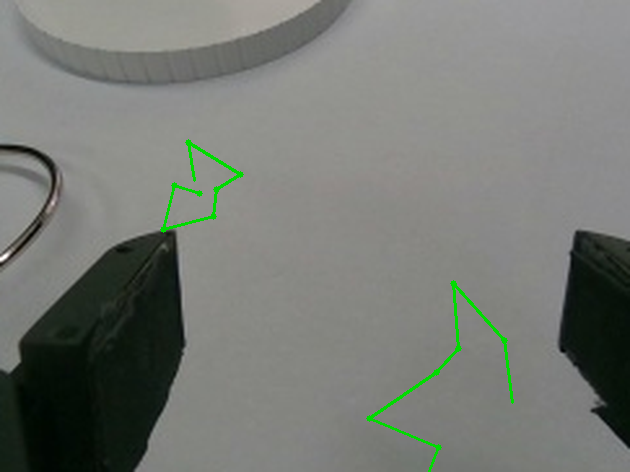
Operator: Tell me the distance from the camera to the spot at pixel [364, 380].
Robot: ~156 mm
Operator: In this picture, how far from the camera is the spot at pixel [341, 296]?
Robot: ~173 mm
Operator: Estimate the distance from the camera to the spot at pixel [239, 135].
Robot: ~217 mm
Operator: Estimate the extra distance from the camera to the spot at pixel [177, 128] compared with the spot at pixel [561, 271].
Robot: ~47 mm
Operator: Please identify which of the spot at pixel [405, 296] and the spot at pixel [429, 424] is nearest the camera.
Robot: The spot at pixel [429, 424]
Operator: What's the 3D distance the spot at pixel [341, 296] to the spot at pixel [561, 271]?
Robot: ~70 mm
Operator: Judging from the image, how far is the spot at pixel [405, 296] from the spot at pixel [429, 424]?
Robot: ~39 mm
